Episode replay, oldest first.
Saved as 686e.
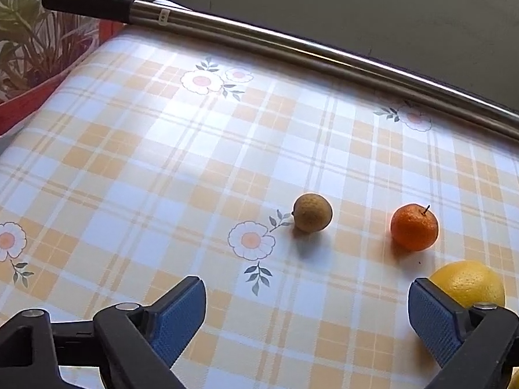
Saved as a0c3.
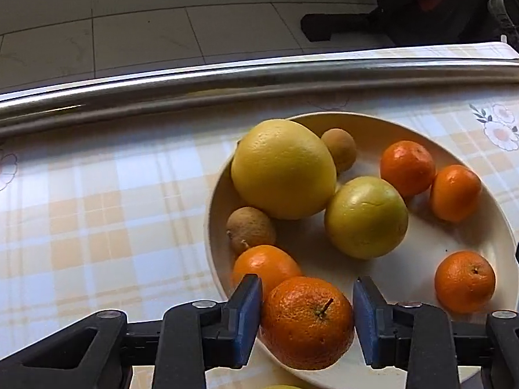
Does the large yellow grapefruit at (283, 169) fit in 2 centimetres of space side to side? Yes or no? No.
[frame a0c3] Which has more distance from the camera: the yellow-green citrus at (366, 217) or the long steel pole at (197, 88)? Seen from the camera, of the long steel pole at (197, 88) and the yellow-green citrus at (366, 217) the further one is the long steel pole.
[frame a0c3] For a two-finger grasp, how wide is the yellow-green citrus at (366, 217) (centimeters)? To grasp the yellow-green citrus at (366, 217), the gripper must open about 4.6 centimetres.
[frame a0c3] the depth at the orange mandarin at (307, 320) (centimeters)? Along the camera's viewing axis, the orange mandarin at (307, 320) is 12.6 centimetres out.
